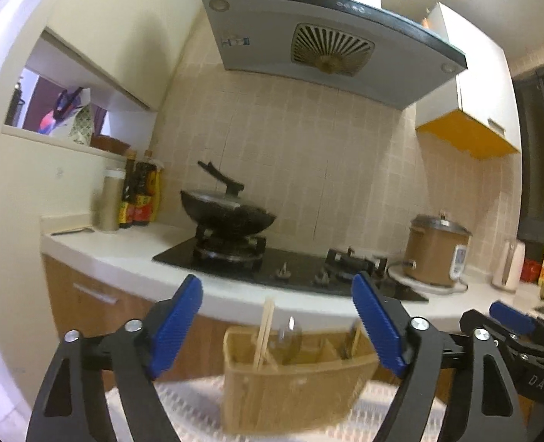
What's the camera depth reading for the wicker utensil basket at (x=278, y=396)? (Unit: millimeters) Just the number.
205
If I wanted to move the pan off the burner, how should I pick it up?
By its handle, keeping it level
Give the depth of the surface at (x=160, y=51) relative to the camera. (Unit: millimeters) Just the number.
733
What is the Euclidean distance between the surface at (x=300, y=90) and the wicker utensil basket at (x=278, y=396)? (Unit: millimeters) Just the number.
1070
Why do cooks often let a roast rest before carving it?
So it keeps more of its juices
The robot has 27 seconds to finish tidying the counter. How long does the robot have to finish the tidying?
27 seconds
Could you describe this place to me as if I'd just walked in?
This is a kitchen with a pale countertop, wood-toned lower cabinets and a beige backsplash. A dark pan sits on a black cooktop beneath a large range hood, with bottles to the left and a lidded pot to the right. In front, a tan container holds some long utensils, and dark gripper fingers reach in from the bottom.
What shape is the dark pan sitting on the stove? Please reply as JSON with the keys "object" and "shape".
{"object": "dark pan", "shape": "round and bowl-like"}
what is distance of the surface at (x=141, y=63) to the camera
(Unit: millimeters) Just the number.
658
